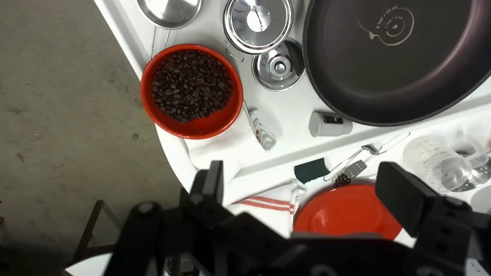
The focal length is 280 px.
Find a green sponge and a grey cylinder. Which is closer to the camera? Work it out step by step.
Green sponge: at (310, 170), depth ~ 57.2 cm
Grey cylinder: at (330, 124), depth ~ 49.8 cm
Compare the depths: 49.8 < 57.2
Closer: grey cylinder
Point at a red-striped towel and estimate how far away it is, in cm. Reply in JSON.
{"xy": [266, 203], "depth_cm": 61.4}
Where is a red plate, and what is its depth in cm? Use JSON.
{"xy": [345, 211], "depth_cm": 64.2}
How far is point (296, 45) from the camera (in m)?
0.459
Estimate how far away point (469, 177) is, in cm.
55.0
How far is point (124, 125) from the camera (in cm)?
135.2
